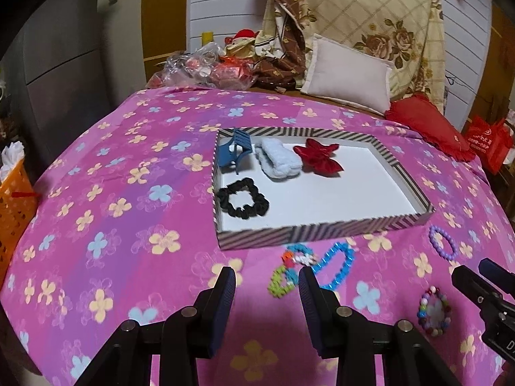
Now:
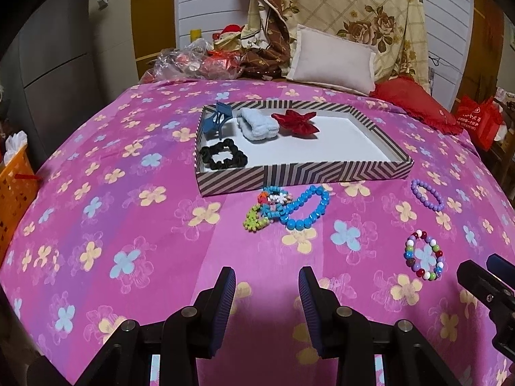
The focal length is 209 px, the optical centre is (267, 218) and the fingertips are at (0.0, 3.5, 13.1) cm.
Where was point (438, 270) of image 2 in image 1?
[445, 326]
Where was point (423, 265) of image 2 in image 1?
[432, 322]
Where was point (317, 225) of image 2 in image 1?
[341, 288]
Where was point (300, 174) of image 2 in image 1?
[327, 231]
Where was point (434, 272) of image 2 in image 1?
[441, 327]
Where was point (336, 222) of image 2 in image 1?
[358, 283]
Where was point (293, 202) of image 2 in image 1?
[318, 263]
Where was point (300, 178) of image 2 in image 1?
[325, 234]
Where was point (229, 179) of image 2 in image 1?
[253, 238]
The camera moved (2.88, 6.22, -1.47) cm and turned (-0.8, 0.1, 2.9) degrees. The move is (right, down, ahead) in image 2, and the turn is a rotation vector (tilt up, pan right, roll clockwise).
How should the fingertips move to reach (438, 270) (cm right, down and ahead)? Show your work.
Same point in image 1: (445, 326)
Lens distortion: too large to triangulate
Estimated depth ≈ 18.1 cm
Right of the camera ≈ 20.4 cm
Down from the camera ≈ 6.2 cm
Offset = (right, down, depth) - fingertips = (20.4, 6.2, 18.1) - (0.0, 3.5, 13.1) = (20.4, 2.7, 5.0) cm
Would the fingertips close on that exact spot? no
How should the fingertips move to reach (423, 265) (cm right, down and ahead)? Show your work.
Same point in image 1: (432, 322)
Lens distortion: too large to triangulate
Estimated depth ≈ 19.3 cm
Right of the camera ≈ 18.5 cm
Down from the camera ≈ 5.6 cm
Offset = (right, down, depth) - fingertips = (18.5, 5.6, 19.3) - (0.0, 3.5, 13.1) = (18.5, 2.1, 6.2) cm
Would the fingertips close on that exact spot? no
